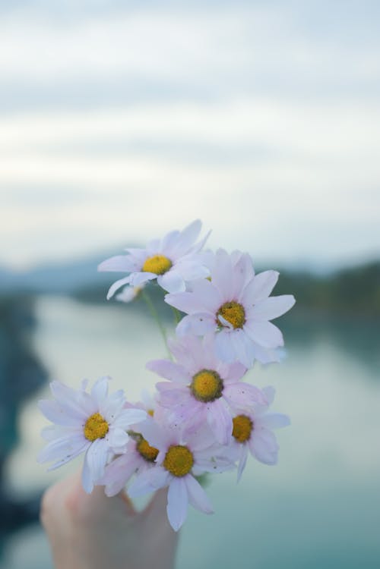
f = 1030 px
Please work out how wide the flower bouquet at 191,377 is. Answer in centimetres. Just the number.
12
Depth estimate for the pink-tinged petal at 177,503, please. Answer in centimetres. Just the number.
49
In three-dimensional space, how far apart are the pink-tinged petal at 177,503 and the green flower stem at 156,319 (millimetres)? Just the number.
110
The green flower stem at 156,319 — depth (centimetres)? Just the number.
56
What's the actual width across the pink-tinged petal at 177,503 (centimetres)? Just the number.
1
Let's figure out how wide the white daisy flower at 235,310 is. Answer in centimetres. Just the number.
5
